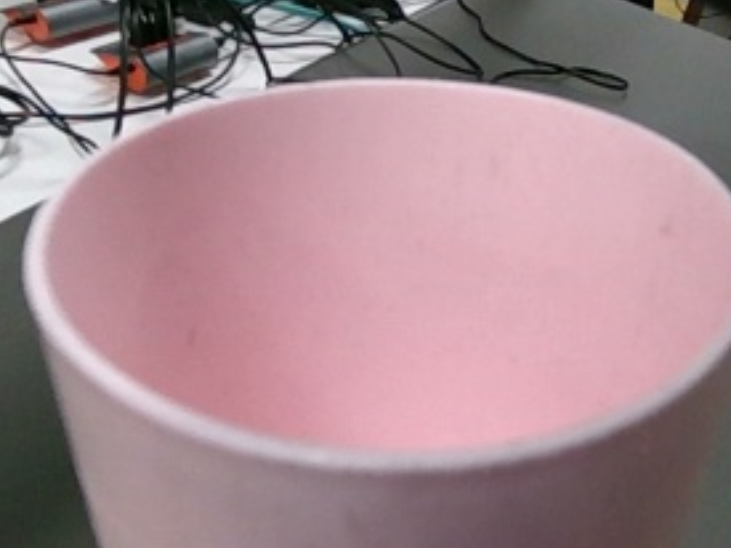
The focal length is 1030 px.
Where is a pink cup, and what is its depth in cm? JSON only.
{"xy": [389, 341], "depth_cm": 14.4}
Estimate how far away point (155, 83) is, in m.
0.863
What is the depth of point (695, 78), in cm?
117.5
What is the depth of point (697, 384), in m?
0.085
